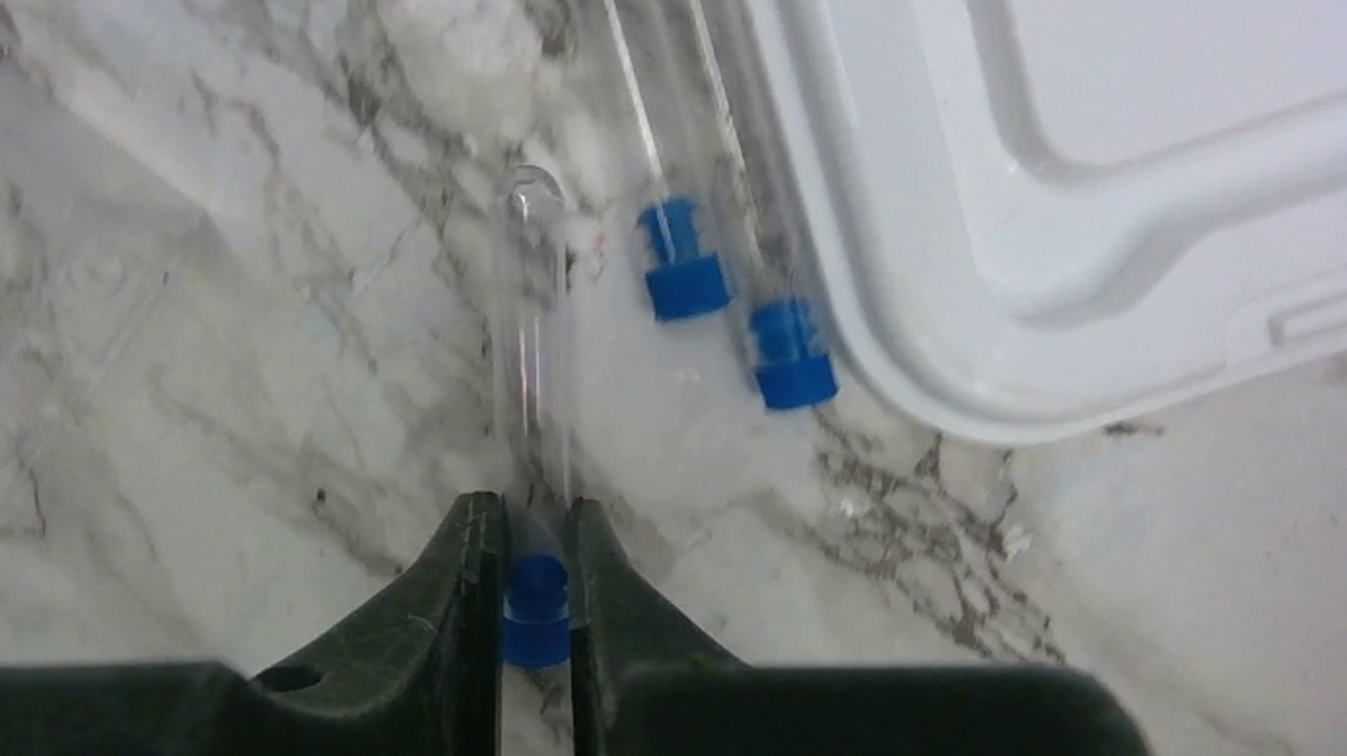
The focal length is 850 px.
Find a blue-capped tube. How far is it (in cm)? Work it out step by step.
Location: (531, 323)
Edge pixels: (530, 168), (536, 667)
Size in pixels = sqrt((536 - 530)^2 + (667 - 168)^2) = 499 px
Physical size ≈ 8.8 cm
Distance = focal length * physical size / size in pixels = 850 * 8.8 / 499 = 15.0 cm
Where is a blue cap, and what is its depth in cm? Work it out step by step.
Location: (537, 578)
Edge pixels: (535, 554), (535, 667)
Size in pixels = 667 - 554 = 113 px
Physical size ≈ 2.1 cm
Distance = focal length * physical size / size in pixels = 850 * 2.1 / 113 = 15.8 cm
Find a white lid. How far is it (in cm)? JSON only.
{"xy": [1081, 109], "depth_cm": 12.7}
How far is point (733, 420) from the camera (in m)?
0.150
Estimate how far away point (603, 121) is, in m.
0.141
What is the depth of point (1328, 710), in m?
0.159
